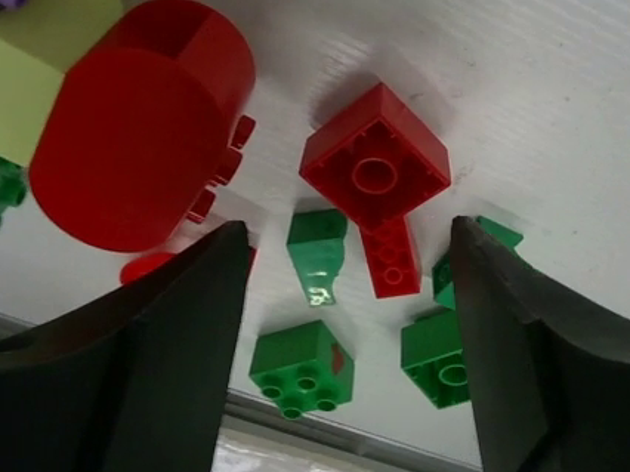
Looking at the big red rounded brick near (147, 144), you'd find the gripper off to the right in this shot.
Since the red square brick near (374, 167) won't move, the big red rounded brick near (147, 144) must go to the right in the image to meet it.
